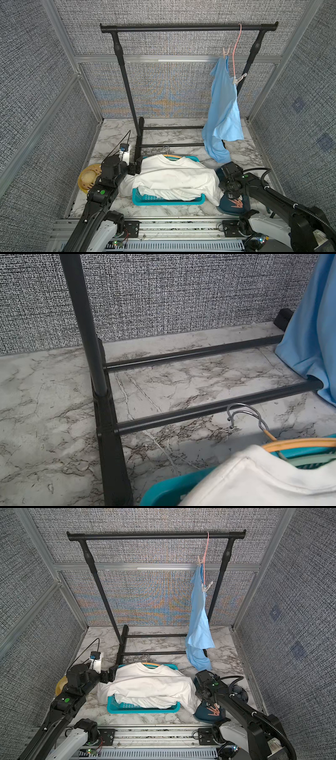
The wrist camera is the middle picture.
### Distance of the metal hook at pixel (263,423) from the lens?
39.8 centimetres

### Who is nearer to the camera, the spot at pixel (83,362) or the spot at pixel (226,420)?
The spot at pixel (226,420)

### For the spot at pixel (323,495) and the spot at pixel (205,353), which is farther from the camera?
The spot at pixel (205,353)

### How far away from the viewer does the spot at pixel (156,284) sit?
55.1 centimetres

